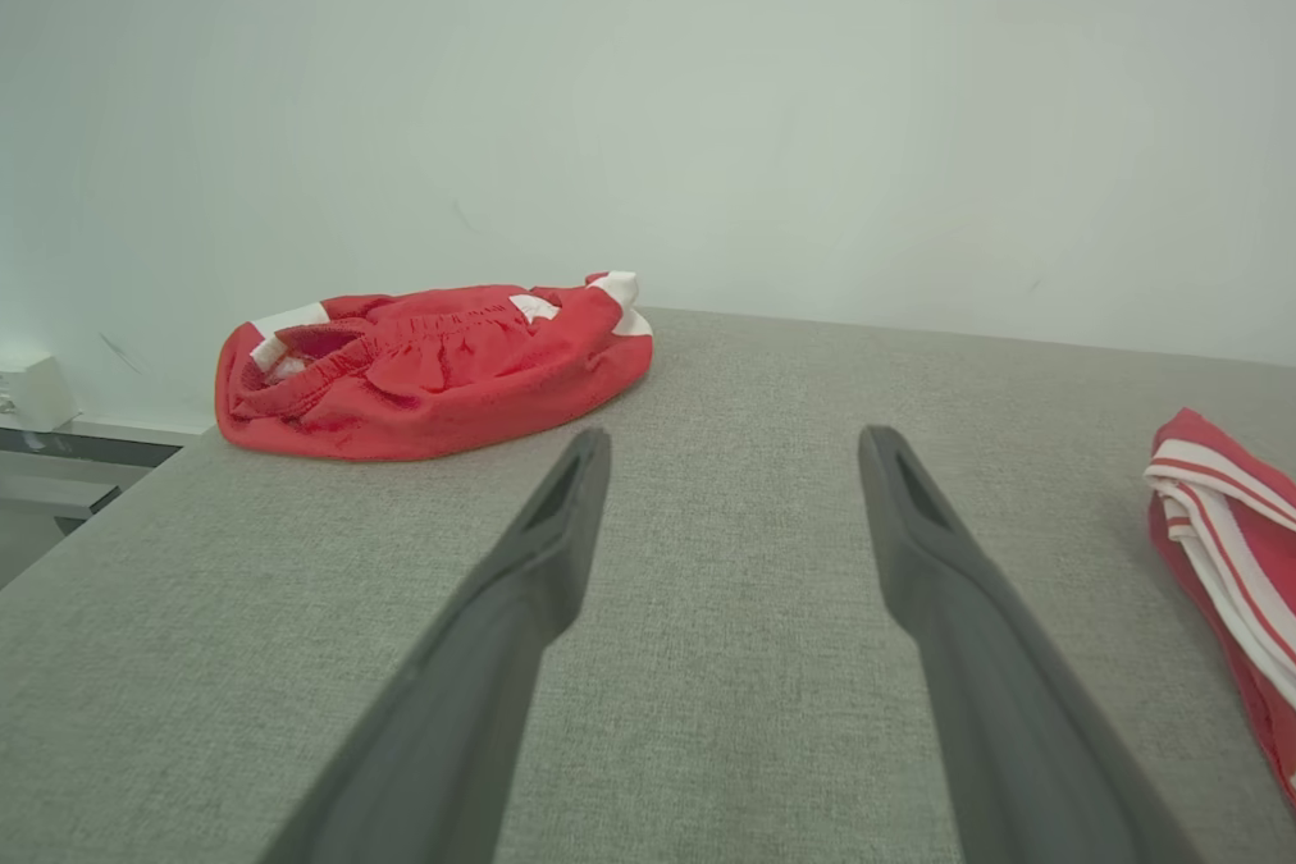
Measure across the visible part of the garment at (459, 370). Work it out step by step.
Real size ≈ 24.9 cm
Endpoints: (216, 392), (653, 353)
Apparent size = √((653 - 216)² + (392 - 353)²) = 439 px
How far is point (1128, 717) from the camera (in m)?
0.207
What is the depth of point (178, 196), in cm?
64.1
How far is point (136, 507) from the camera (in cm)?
28.5
